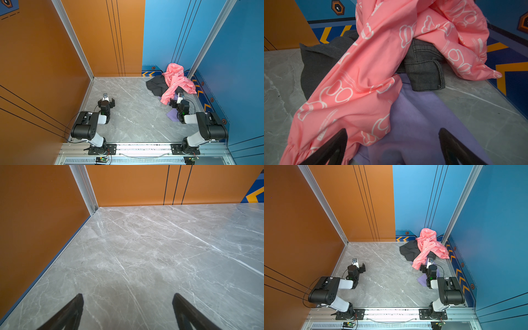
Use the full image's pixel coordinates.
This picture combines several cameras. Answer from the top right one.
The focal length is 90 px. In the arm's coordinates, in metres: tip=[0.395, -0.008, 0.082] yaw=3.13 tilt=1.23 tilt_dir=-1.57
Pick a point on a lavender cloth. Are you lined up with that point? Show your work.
Lavender cloth: pixel (421, 119)
Going straight down, the gripper lands at: (393, 142)
Offset right in the image ≈ 0.041 m
Offset up in the image ≈ 0.025 m
Image right, in the arm's axes = (cos(yaw), sin(yaw)) = (cos(3.13), sin(3.13)) = (-1.000, 0.012)
Image up, in the arm's axes = (-sin(yaw), cos(yaw)) = (-0.012, -1.000)
Move = offset right * image right + offset up * image up = 0.041 * (-1.000, 0.012) + 0.025 * (-0.012, -1.000) = (-0.041, -0.025) m
Goal = tip + move = (0.395, -0.008) + (-0.041, -0.025) = (0.354, -0.033) m
Distance to move = sqrt((-0.041)^2 + (-0.025)^2) = 0.048 m
Lined up (within 0.02 m)? 0.048 >= 0.02, so no
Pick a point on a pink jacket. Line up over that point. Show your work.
Pink jacket: pixel (372, 74)
Going straight down, the gripper lands at: (393, 142)
Offset right in the image ≈ -0.026 m
Offset up in the image ≈ 0.065 m
Image right, in the arm's axes = (cos(yaw), sin(yaw)) = (cos(3.13), sin(3.13)) = (-1.000, 0.012)
Image up, in the arm's axes = (-sin(yaw), cos(yaw)) = (-0.012, -1.000)
Move = offset right * image right + offset up * image up = -0.026 * (-1.000, 0.012) + 0.065 * (-0.012, -1.000) = (0.025, -0.065) m
Goal = tip + move = (0.395, -0.008) + (0.025, -0.065) = (0.420, -0.073) m
Distance to move = sqrt(0.025^2 + (-0.065)^2) = 0.070 m
Lined up to begin with (within 0.02 m)? 0.070 >= 0.02, so no
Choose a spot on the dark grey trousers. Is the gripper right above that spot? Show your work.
Dark grey trousers: pixel (424, 67)
Going straight down, the gripper lands at: (393, 142)
Offset right in the image ≈ 0.055 m
Offset up in the image ≈ 0.095 m
Image right, in the arm's axes = (cos(yaw), sin(yaw)) = (cos(3.13), sin(3.13)) = (-1.000, 0.012)
Image up, in the arm's axes = (-sin(yaw), cos(yaw)) = (-0.012, -1.000)
Move = offset right * image right + offset up * image up = 0.055 * (-1.000, 0.012) + 0.095 * (-0.012, -1.000) = (-0.056, -0.094) m
Goal = tip + move = (0.395, -0.008) + (-0.056, -0.094) = (0.339, -0.102) m
Distance to move = sqrt((-0.056)^2 + (-0.094)^2) = 0.109 m
Lined up (within 0.02 m)? 0.109 >= 0.02, so no
